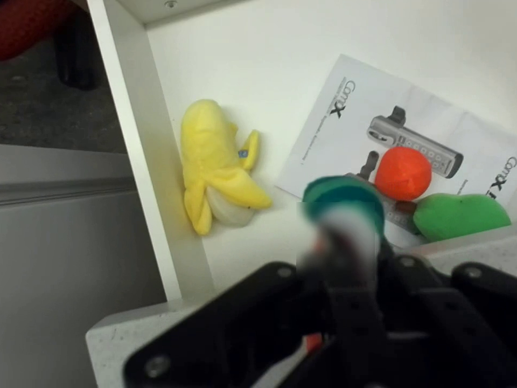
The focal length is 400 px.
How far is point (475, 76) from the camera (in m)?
0.381
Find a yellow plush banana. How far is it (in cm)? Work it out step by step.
Pixel: (215, 167)
Edge pixels: (183, 171), (256, 157)
Size in the image = √((256 - 183)² + (171 - 157)²) = 74 px
True size ≈ 7.1 cm
Distance from the camera = focal length × true size / size in the image = 400 × 7.1 / 74 = 38.4 cm
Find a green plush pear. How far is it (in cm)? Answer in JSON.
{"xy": [452, 216], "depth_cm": 34.2}
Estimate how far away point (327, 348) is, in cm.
9.1
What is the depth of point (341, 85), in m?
0.391
